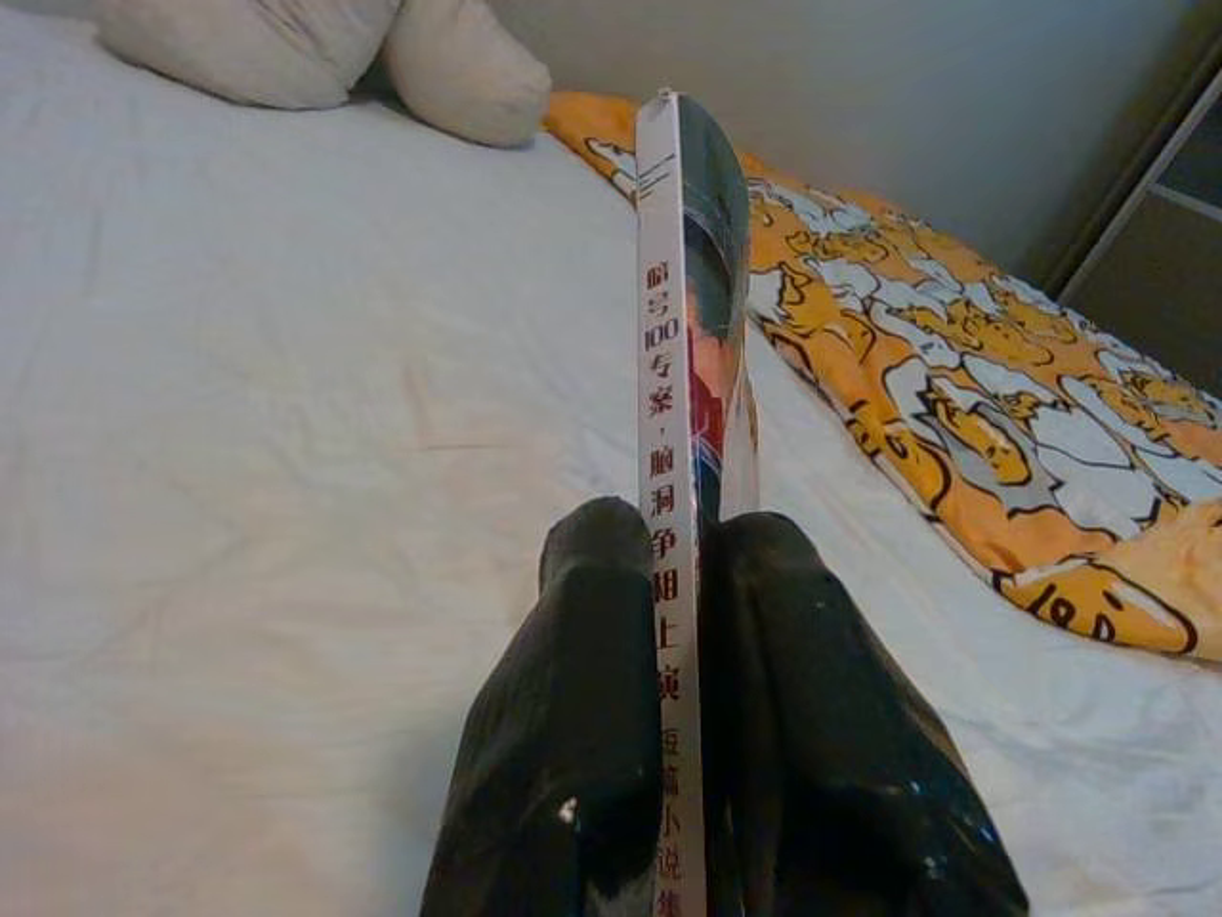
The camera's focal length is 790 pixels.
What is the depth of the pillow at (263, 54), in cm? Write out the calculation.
Actual size: about 24.4 cm
Opposite edges: (119, 54), (375, 54)
Apparent size = 375 - 119 = 256 px
Distance = focal length * actual size / apparent size = 790 * 24.4 / 256 = 75.3 cm
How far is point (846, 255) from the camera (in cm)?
102.0
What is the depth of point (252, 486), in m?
0.37
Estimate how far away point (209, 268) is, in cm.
51.1
